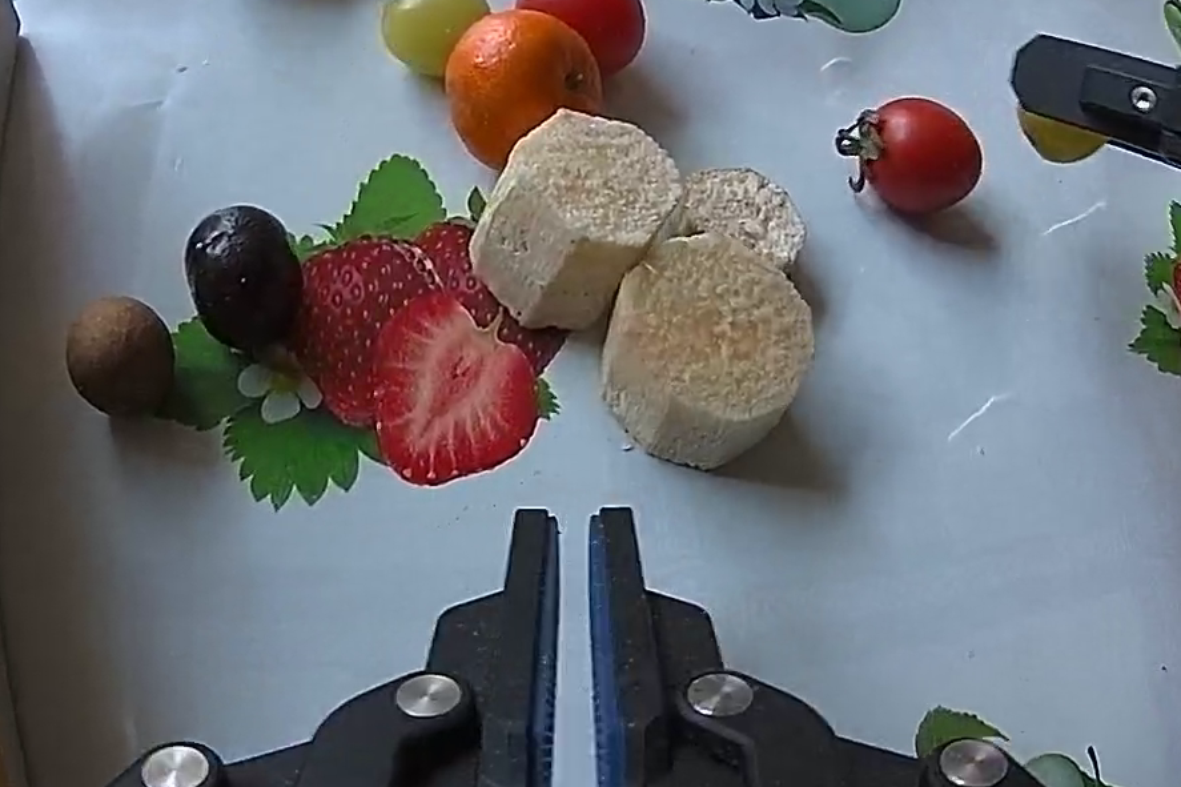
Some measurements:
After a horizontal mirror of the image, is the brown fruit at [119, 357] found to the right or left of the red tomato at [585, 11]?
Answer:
Right.
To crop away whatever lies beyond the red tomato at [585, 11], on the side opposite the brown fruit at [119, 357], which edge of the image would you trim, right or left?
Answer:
Right.
